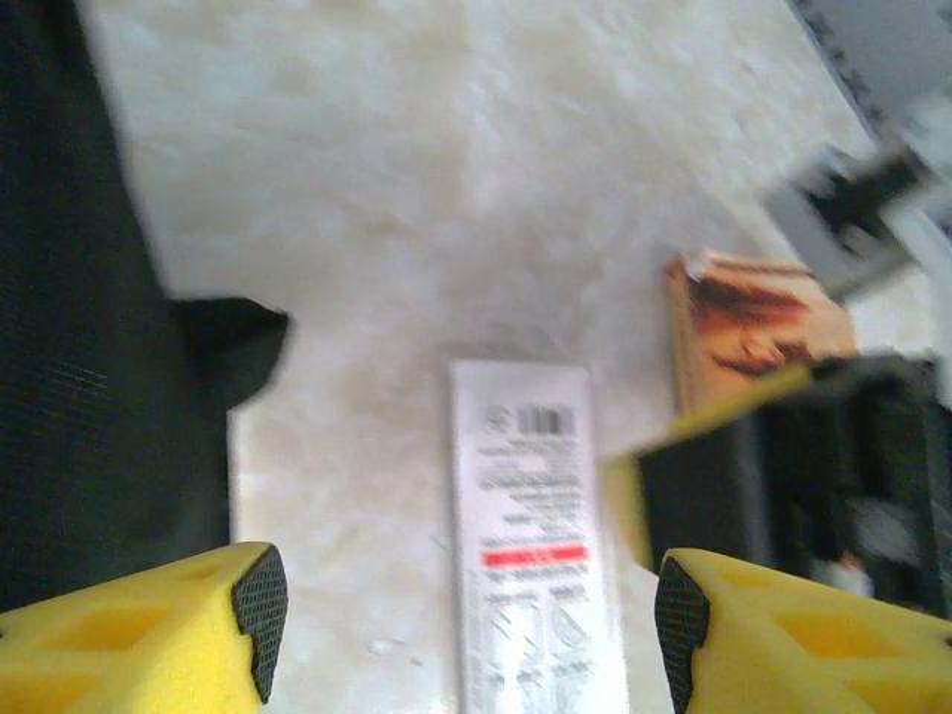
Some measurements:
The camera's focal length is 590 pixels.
On a round trip from its current spot to the orange book and back, does the gripper's return leg head left in the camera view?
yes
If the camera photo were rotated 360 degrees, which side of the orange book would the white blister pack appear on: left or right?
left
